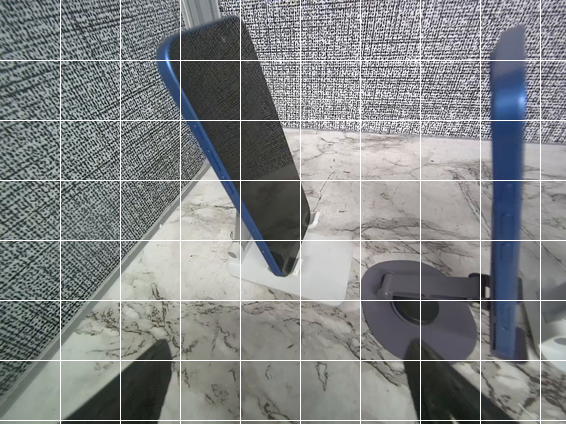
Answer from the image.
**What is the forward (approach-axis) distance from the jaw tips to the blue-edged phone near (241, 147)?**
around 7.9 cm

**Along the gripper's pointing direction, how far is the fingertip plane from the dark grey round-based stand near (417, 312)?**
around 7.2 cm

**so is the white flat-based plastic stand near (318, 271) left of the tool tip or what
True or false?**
false

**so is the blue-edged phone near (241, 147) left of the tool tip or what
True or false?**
true

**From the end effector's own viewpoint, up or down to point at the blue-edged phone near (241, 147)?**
up

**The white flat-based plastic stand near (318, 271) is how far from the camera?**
around 21.3 cm

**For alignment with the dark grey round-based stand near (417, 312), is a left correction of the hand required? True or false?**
false

